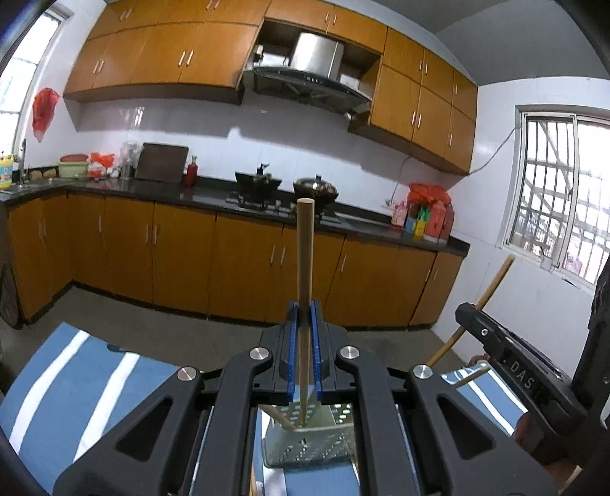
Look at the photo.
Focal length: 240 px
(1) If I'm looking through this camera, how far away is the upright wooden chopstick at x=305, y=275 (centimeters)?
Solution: 10.7 cm
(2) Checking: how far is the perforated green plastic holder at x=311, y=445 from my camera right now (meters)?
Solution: 0.198 m
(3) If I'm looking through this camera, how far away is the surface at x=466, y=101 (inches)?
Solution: 58.2 in
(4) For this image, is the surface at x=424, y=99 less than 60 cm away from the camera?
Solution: Nope
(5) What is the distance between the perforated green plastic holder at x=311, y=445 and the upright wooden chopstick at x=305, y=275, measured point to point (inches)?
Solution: 9.0 in
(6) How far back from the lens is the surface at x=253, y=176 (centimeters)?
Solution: 136.2 cm
